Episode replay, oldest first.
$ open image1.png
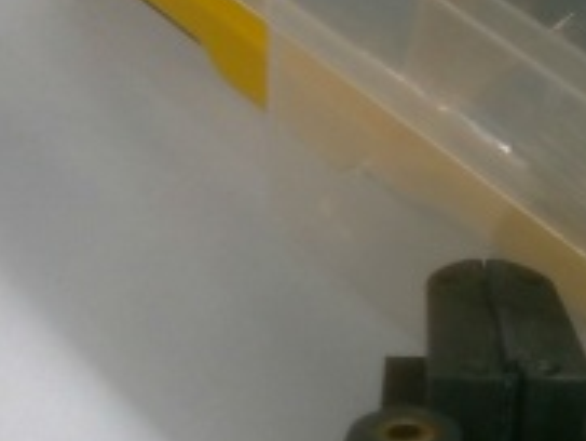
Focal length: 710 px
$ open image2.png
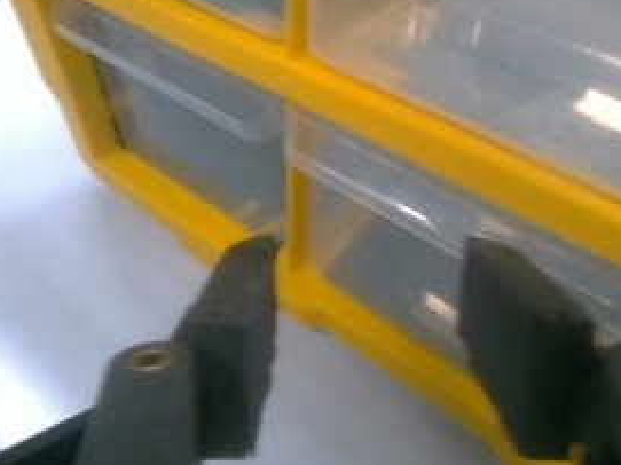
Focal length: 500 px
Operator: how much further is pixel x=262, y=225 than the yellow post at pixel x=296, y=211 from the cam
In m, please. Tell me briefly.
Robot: by 0.030m
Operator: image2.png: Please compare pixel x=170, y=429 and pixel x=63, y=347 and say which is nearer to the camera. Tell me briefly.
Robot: Going with pixel x=170, y=429.
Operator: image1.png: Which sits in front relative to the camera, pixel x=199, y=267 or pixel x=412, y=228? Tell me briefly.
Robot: Going with pixel x=412, y=228.
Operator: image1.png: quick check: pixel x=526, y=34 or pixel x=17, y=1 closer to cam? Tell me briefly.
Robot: Pixel x=526, y=34 is closest.
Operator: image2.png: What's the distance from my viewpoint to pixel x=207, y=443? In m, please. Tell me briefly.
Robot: I'd say 0.073m.
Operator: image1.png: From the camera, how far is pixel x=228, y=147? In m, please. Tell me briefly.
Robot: It's roughly 0.205m from the lens.
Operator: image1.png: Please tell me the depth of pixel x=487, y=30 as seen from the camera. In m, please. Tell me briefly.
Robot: Maybe 0.077m.
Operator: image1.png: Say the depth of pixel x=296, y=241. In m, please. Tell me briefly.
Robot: I'd estimate 0.184m.
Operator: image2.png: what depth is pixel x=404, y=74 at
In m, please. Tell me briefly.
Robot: Close to 0.124m.
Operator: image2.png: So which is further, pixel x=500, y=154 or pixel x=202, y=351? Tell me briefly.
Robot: Pixel x=500, y=154 is further.
